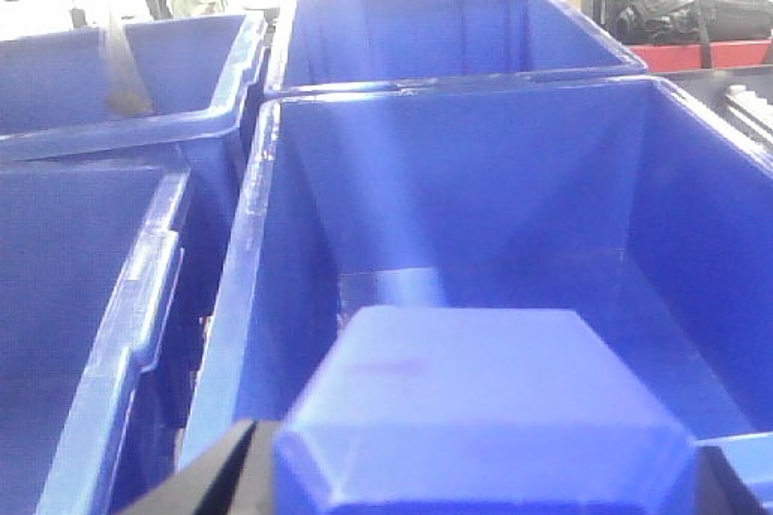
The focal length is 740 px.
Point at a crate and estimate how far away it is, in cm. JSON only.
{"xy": [334, 45], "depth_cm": 100.6}
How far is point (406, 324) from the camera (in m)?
0.11
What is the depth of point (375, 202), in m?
0.67
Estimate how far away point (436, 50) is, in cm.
102.8
